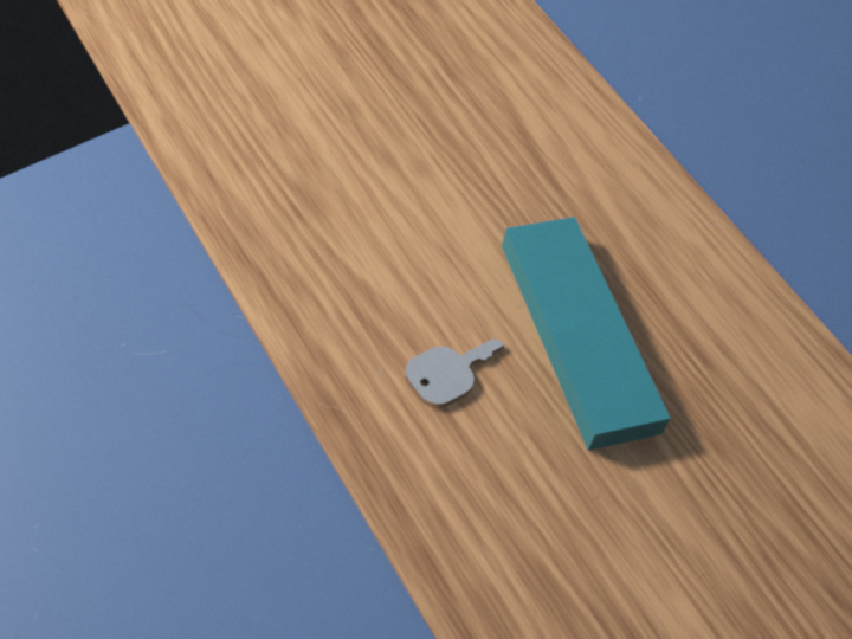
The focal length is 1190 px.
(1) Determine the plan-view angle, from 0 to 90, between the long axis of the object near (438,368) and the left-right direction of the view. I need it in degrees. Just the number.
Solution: 34
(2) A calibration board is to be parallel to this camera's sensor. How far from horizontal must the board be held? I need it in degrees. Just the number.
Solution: 36
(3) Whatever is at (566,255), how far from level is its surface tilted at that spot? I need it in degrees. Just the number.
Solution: 0
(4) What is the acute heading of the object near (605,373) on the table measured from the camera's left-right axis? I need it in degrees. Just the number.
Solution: 73
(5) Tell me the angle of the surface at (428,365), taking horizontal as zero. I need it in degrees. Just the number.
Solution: 0
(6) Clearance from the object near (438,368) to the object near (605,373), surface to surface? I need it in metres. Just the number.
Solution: 0.02
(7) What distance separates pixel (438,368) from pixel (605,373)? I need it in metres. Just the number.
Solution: 0.07
